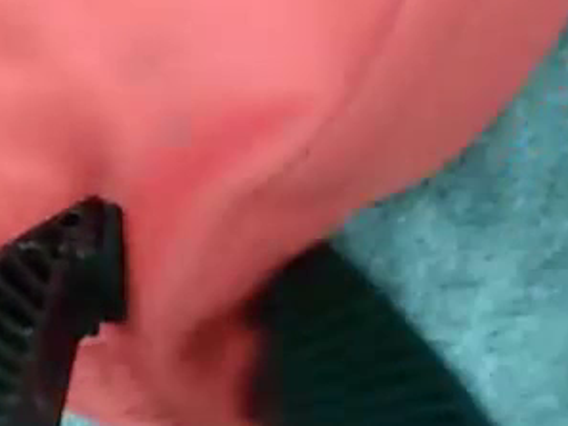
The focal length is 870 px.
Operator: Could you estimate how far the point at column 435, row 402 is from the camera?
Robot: 96 mm
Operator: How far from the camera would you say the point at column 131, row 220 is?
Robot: 120 mm
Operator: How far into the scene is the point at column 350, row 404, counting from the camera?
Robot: 95 mm
